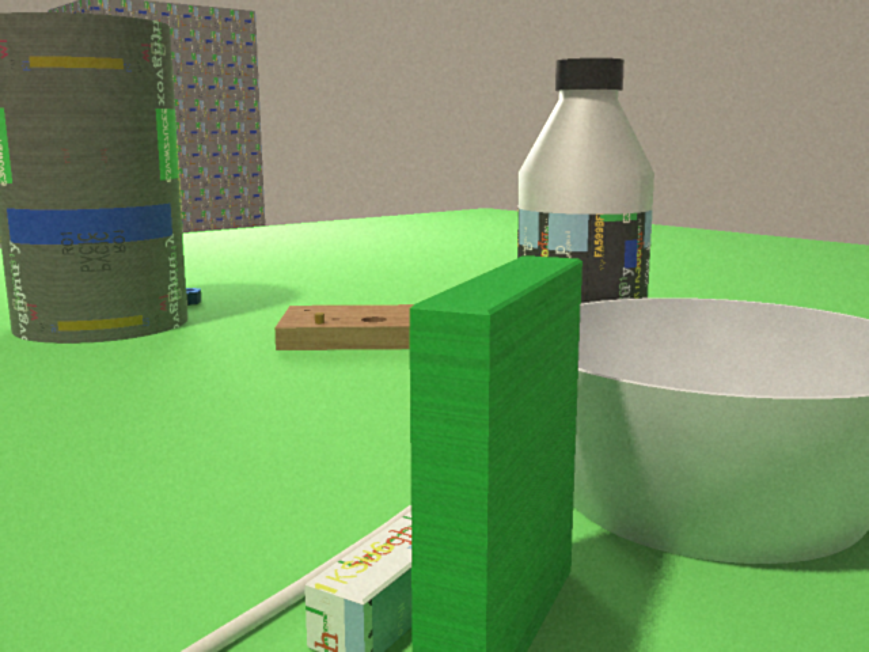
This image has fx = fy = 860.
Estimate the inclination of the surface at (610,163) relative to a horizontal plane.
61°.

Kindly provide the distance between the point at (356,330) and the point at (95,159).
0.190 m.

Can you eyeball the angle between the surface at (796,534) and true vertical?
24°.

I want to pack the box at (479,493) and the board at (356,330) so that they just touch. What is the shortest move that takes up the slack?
0.269 m.

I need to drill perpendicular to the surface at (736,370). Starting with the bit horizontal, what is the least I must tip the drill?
18°.

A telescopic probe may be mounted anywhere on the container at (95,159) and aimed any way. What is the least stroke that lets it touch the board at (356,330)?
0.075 m.

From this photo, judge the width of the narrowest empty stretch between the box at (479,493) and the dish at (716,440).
0.012 m.

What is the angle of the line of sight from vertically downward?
77°.

